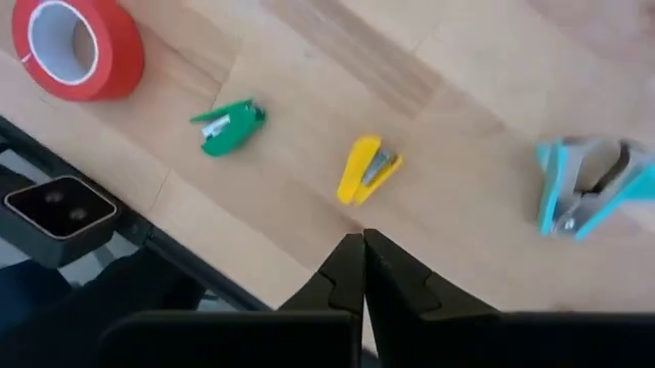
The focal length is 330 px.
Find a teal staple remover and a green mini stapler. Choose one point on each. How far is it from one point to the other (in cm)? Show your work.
Teal staple remover: pixel (592, 186), depth ≈ 17.2 cm
Green mini stapler: pixel (229, 127), depth ≈ 18.7 cm
Difference in the image plane ≈ 19.7 cm
Depth difference = 18.7 - 17.2 = 1.5 cm
Total distance = sqrt(difference in the image plane^2 + depth difference^2) = sqrt(19.7^2 + 1.5^2) = 19.8 cm
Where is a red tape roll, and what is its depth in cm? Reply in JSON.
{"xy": [75, 46], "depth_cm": 19.9}
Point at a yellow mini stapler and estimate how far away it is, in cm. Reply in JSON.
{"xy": [369, 168], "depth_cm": 17.8}
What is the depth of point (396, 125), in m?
0.185
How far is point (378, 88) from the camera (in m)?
0.181
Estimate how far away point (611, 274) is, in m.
0.185
